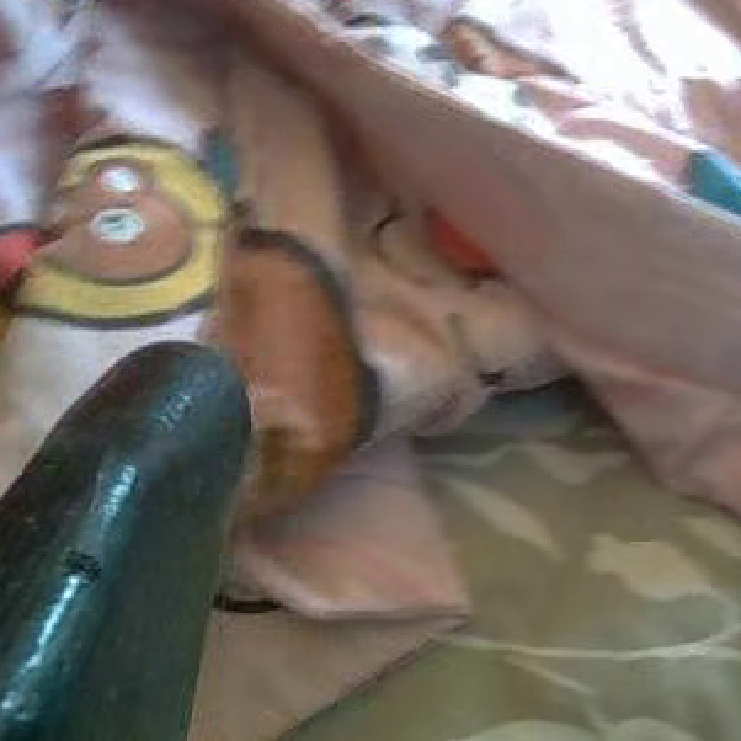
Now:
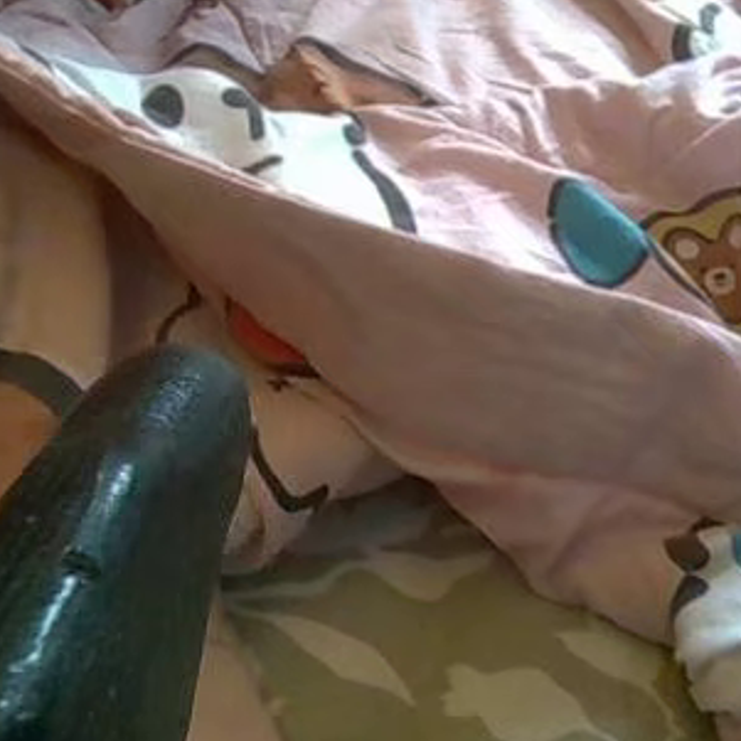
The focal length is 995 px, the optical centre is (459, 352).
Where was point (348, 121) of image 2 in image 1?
[515, 87]
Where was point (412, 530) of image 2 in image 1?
[561, 428]
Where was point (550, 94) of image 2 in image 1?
[682, 82]
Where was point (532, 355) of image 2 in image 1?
[691, 275]
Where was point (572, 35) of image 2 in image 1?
[697, 35]
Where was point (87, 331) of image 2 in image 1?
[323, 222]
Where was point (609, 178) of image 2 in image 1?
[737, 155]
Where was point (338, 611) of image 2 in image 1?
[501, 480]
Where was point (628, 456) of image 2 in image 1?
out of view
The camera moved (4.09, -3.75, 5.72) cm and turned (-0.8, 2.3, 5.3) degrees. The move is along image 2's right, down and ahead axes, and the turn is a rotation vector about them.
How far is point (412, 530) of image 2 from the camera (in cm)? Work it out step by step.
Match in image 1: (561, 428)
Lens distortion: small
With the camera's turn undone = (561, 428) rotated by (0.8, -2.3, -5.3) degrees = (527, 406)
Shift in y = 406 - 530 = -124 px
Pixels from centre = 406 - 352 = 54 px
Depth = (focal length * move down - pixels from centre * move ahead) / shift = (995 * (-3.75) - 54 * 5.72) / (-124) = (-3731.25 - 308.88) / (-124) = -4040.13 / (-124) = 32.6 cm
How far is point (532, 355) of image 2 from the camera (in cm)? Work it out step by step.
Match in image 1: (691, 275)
Lens distortion: small
With the camera's turn undone = (691, 275) rotated by (0.8, -2.3, -5.3) degrees = (641, 243)
Shift in y = 243 - 355 = -112 px
Pixels from centre = 243 - 352 = -109 px
Depth = (focal length * move down - pixels from centre * move ahead) / shift = (995 * (-3.75) - (-109) * 5.72) / (-112) = (-3731.25 - (-623.48)) / (-112) = -3107.77 / (-112) = 27.7 cm
